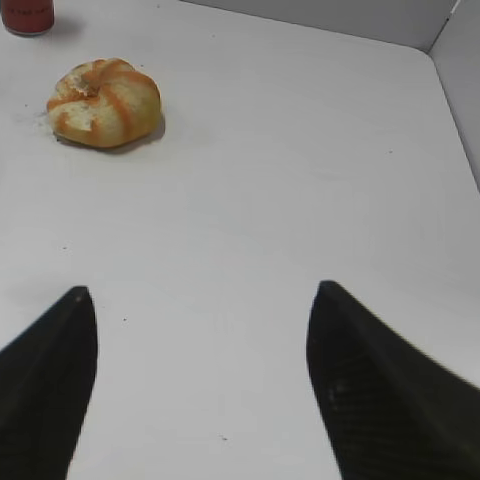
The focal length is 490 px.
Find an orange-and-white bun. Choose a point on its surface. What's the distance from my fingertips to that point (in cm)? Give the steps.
Where the fingertips would meet: at (206, 324), depth ≈ 12.1 cm
Orange-and-white bun: at (104, 102), depth ≈ 43.5 cm
Forward = object depth − fingertip depth = 43.5 − 12.1 = 31.4 cm
Right of the fingertips ≈ -9.3 cm
Down from the fingertips ≈ -13.1 cm
Straight-line distance = √(forward² + right² + down²) = √(31.4² + (-9.3)² + (-13.1)²) = 35.3 cm
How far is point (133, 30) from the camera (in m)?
0.604
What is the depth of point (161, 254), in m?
0.390
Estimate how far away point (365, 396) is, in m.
0.092
